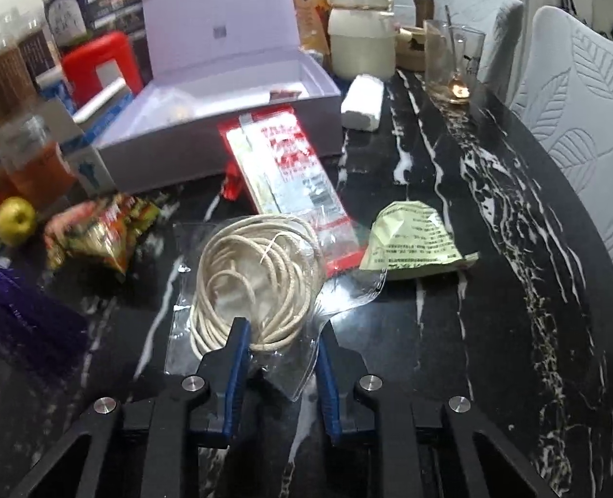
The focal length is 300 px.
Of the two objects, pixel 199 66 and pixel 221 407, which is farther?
pixel 199 66

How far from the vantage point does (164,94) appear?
0.306 m

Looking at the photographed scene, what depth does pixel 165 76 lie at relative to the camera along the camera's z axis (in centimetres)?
34.7

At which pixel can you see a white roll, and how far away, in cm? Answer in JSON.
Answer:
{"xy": [363, 104], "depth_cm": 28.6}

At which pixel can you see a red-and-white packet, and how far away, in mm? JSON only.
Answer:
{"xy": [288, 169], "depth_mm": 192}

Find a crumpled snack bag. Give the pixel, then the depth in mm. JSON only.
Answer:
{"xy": [100, 232], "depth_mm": 156}

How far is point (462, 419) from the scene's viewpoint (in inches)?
2.36

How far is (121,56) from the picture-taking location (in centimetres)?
26.0

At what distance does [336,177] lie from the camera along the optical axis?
23.7cm

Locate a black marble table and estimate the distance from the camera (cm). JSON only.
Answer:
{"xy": [506, 256], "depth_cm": 17.4}

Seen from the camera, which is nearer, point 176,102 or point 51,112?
point 51,112

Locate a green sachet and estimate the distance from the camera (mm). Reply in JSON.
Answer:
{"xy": [414, 241], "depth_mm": 162}

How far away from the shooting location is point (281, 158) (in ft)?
0.638

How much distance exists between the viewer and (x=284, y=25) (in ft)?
1.102

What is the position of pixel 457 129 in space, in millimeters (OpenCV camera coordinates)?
(174, -134, 288)

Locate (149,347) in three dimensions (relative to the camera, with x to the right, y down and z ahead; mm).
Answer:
(-91, 58, 149)

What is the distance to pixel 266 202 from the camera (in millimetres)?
184

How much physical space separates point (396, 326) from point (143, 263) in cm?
17.3

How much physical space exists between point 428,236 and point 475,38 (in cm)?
30.3

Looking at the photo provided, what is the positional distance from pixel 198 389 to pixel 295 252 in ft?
0.228

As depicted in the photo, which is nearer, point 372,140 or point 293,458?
point 293,458

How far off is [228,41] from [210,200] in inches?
10.98
